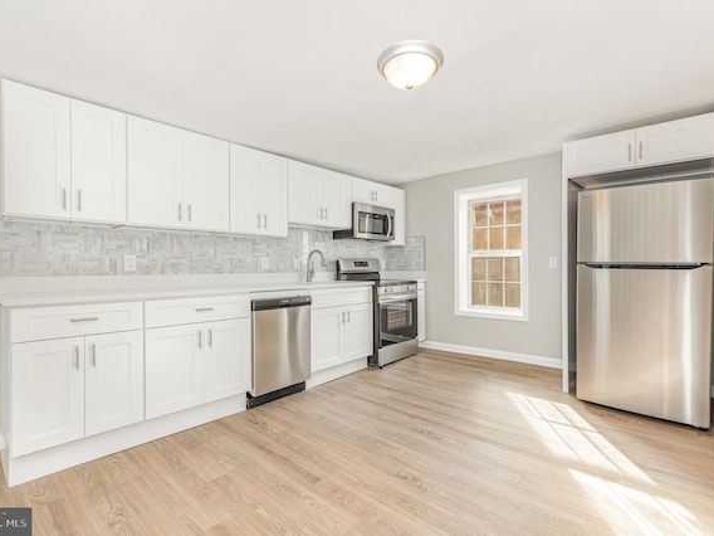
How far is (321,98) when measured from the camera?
2.53 m

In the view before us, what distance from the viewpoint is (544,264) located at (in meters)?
4.09

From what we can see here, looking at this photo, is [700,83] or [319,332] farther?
[319,332]

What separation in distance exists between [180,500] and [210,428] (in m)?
0.83

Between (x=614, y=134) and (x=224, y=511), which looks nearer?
(x=224, y=511)

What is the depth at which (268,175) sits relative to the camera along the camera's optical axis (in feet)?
11.4

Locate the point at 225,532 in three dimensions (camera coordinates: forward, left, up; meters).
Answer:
(1.55, 0.56, -1.13)

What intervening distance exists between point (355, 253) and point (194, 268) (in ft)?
7.41

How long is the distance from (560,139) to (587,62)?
56.5 inches

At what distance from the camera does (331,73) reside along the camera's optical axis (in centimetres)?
220

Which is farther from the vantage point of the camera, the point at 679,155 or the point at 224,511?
the point at 679,155

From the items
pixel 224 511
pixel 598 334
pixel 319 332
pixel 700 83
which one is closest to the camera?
pixel 224 511

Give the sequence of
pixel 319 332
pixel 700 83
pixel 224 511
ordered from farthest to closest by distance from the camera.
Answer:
pixel 319 332 > pixel 700 83 > pixel 224 511

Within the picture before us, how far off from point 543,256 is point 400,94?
2596mm

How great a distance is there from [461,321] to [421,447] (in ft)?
8.58

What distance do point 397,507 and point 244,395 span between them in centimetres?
161

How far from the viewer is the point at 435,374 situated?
3.84 metres

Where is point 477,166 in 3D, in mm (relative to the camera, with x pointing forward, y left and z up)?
(4488, -1453, 1230)

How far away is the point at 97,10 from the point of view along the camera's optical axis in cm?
161

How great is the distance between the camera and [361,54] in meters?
2.00

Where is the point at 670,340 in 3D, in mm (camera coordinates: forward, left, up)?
(2640, -2204, -509)

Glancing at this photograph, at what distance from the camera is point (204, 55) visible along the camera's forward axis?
1.99m

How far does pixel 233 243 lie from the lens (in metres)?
3.50
